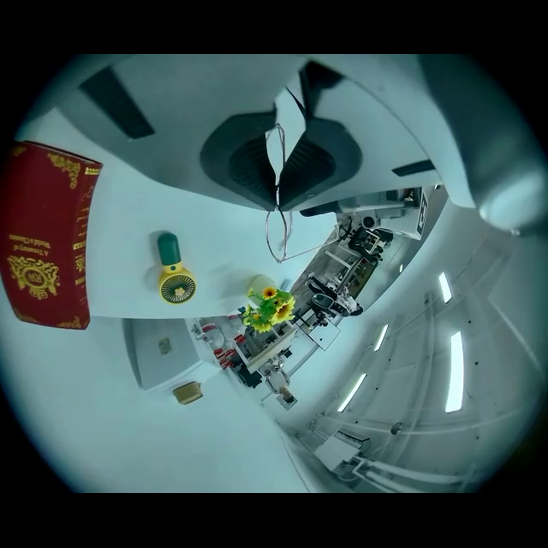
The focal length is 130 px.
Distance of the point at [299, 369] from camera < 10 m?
yes
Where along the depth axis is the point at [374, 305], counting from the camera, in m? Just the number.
4.89
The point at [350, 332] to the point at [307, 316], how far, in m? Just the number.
2.06
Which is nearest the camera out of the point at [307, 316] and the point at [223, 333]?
point at [223, 333]
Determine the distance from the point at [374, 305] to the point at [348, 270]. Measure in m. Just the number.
3.68
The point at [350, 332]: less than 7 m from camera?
yes
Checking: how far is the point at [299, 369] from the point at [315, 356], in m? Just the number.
0.79
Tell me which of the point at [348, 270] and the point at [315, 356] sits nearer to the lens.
point at [348, 270]
